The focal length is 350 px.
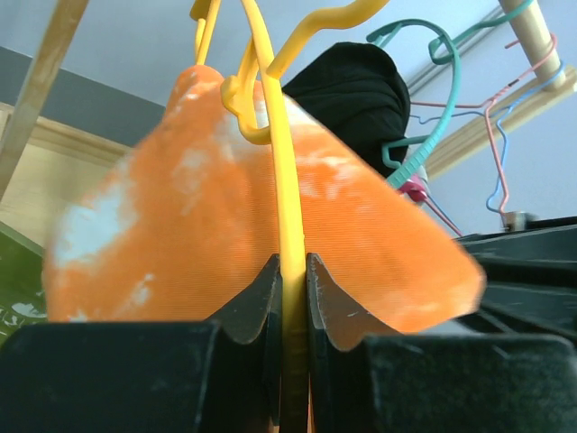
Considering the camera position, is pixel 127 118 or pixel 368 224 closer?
pixel 368 224

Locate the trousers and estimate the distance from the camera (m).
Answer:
(171, 234), 0.171 m

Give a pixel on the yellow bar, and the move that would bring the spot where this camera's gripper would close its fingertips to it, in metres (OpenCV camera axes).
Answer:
(287,180), offset (-0.003, -0.032, -0.022)

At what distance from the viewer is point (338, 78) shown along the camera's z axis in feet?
1.406

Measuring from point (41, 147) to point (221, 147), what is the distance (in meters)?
0.476

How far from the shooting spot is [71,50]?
60.5 centimetres

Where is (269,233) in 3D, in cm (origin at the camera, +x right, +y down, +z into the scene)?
(-1.1, 0.7, 15.7)

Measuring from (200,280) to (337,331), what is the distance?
0.097 m

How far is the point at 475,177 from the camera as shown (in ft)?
2.709

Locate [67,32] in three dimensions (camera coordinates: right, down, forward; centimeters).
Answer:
(-17.9, -14.7, 27.6)

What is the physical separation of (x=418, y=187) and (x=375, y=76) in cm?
15.0

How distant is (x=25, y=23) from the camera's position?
548 mm

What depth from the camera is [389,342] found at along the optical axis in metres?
0.033

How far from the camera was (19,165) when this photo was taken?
1.582 ft

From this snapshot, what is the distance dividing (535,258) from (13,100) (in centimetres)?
68.1

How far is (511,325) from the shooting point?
0.163 meters

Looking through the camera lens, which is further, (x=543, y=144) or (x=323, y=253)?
(x=543, y=144)

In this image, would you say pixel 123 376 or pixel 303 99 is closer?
pixel 123 376

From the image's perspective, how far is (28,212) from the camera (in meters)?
0.458
